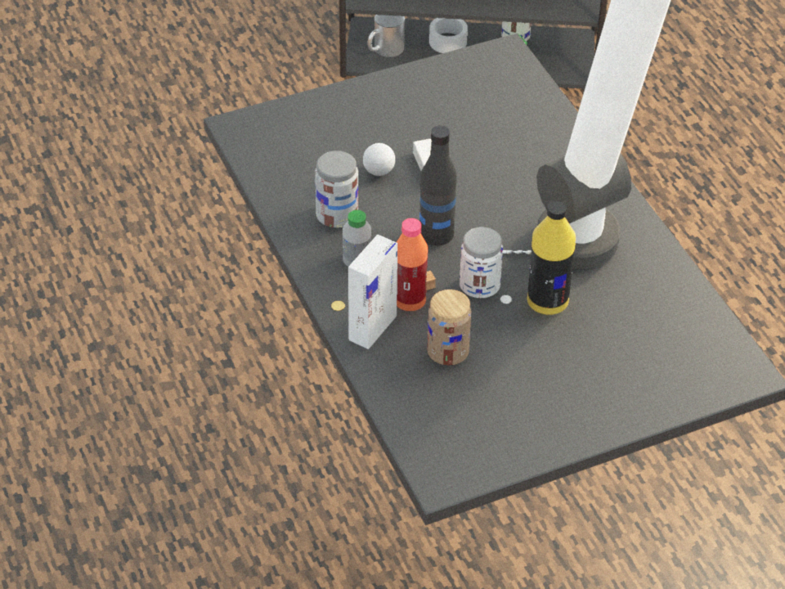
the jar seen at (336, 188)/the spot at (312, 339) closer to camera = jar seen at (336, 188)
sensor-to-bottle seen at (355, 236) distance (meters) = 3.10
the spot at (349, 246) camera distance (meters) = 3.12
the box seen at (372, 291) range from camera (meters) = 2.94
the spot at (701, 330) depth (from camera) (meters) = 3.06
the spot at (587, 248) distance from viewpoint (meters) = 3.14
